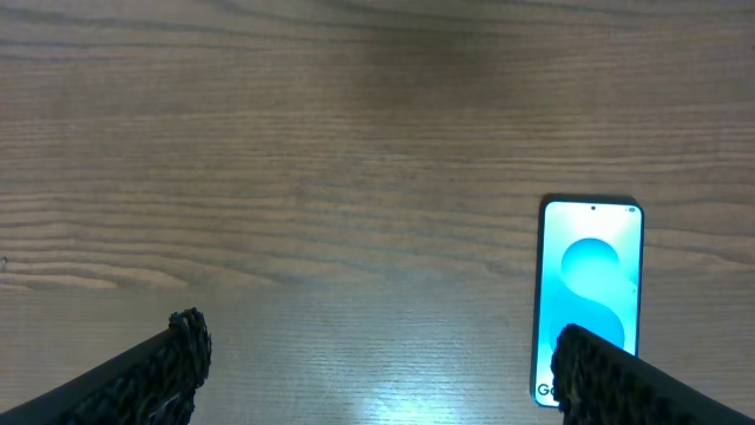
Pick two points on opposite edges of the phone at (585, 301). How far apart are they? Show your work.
True size ≈ 7.5 cm
Edges: (536, 299), (638, 304)
Apparent size = √((638 − 536)² + (304 − 299)²) = 102 px
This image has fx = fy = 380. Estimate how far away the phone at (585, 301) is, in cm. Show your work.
Distance from the camera = focal length × true size ÷ apparent size = 380 × 7.5 ÷ 102 = 27.9 cm
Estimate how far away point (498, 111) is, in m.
0.30
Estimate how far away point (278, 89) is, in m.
0.32
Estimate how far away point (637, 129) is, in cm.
29.8
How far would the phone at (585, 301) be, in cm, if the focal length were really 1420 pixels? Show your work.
Distance from the camera = focal length × true size ÷ apparent size = 1420 × 7.5 ÷ 102 = 104.4 cm
